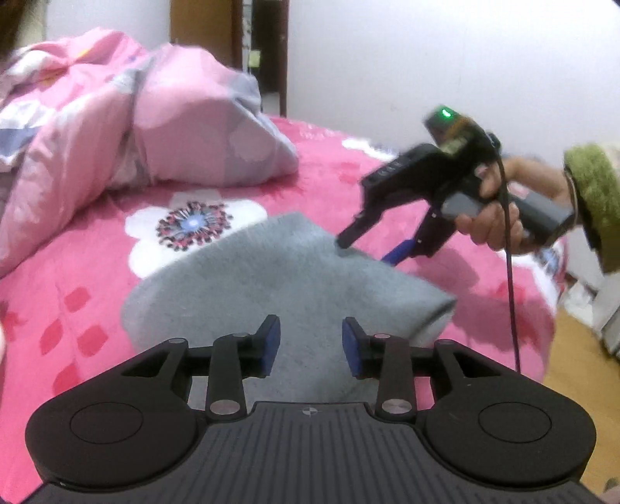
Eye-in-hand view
Compute the depth of the spot at pixel (155, 229) in camera coordinates. ~430 mm
Compute the depth of the spot at pixel (361, 70) in camera coordinates. ~1480 mm
Compute the depth of the spot at pixel (247, 458) in camera coordinates. ~46 mm
Compute the depth of the spot at pixel (324, 69) in camera coordinates. ~1668 mm
